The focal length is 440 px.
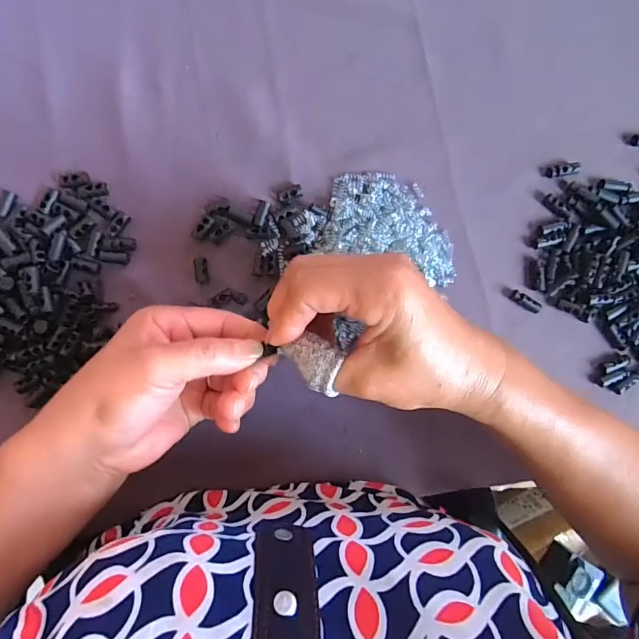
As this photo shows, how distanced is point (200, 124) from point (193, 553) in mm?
280

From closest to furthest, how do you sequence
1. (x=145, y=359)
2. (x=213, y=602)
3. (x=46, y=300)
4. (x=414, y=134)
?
(x=213, y=602) < (x=145, y=359) < (x=46, y=300) < (x=414, y=134)

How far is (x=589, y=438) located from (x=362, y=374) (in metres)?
0.135

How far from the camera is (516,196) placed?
0.348m

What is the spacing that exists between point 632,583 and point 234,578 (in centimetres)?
25.5

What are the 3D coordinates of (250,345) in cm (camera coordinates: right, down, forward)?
(-3.9, 1.5, 24.5)

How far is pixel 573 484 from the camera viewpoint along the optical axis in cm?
24.5

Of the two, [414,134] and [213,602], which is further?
[414,134]

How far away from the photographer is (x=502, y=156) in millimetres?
347

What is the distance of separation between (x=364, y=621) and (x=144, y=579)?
0.322 feet

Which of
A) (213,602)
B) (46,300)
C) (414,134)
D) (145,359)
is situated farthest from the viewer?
(414,134)

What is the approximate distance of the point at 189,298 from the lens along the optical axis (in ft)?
1.047

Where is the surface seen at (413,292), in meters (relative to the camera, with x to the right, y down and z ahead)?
(0.044, -0.013, 0.204)

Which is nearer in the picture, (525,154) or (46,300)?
(46,300)

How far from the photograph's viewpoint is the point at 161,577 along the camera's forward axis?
19.2 centimetres

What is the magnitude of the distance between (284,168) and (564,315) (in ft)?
0.816

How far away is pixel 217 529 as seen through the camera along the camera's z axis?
241mm

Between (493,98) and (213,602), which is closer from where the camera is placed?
(213,602)

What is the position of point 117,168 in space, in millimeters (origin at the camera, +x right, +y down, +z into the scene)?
(-144, -108, 311)

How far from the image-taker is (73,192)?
30.4 centimetres

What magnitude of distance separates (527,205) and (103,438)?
0.339 m

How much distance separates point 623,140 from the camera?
35.5 centimetres

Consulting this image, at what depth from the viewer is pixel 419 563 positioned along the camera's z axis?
21.3 centimetres
